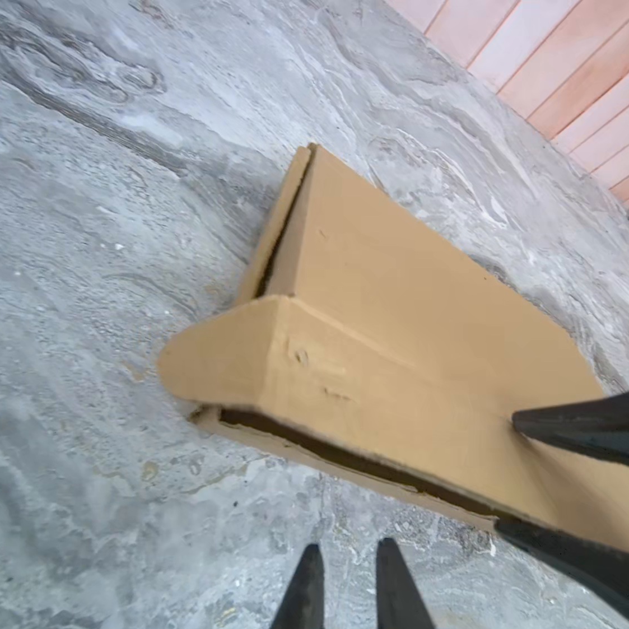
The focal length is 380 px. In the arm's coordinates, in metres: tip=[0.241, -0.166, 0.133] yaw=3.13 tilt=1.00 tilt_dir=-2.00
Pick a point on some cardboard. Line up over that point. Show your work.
Cardboard: pixel (347, 332)
Going straight down, the gripper lands at: (216, 545)
Offset right in the image ≈ 0.008 m
Offset up in the image ≈ 0.066 m
Image right, in the arm's axes = (cos(yaw), sin(yaw)) = (cos(3.13), sin(3.13)) = (-1.000, 0.012)
Image up, in the arm's axes = (-sin(yaw), cos(yaw)) = (-0.012, -1.000)
Move = offset right × image right + offset up × image up = 0.008 × (-1.000, 0.012) + 0.066 × (-0.012, -1.000) = (-0.009, -0.066) m
Target = tip + move = (0.241, -0.166) + (-0.009, -0.066) = (0.232, -0.232) m
Length of the move = √((-0.009)² + (-0.066)²) = 0.067 m
Already lined up (within 0.02 m)? 0.067 ≥ 0.02, so no
